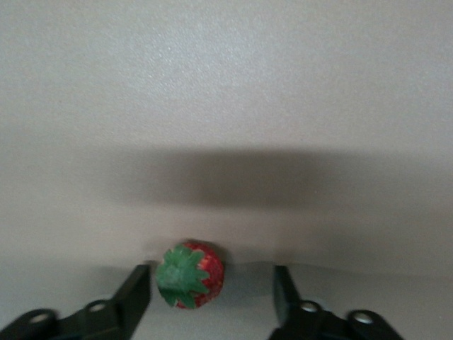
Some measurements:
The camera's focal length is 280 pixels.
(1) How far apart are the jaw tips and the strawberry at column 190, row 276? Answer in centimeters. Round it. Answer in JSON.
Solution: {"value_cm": 4}
